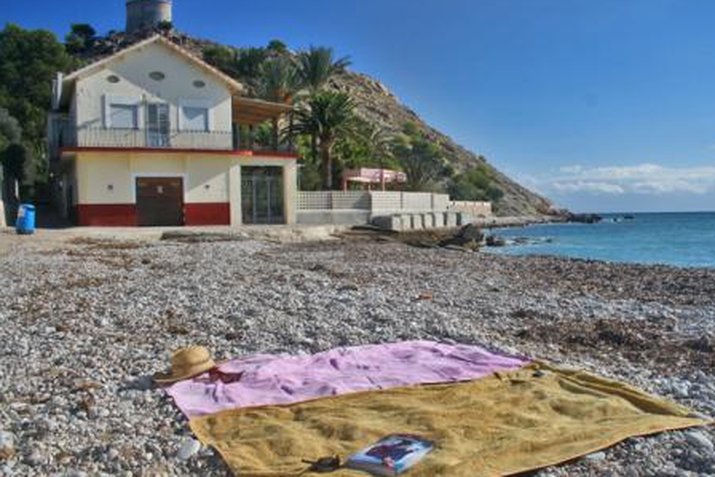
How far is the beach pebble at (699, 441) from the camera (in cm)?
491.4
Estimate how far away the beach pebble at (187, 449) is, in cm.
478.1
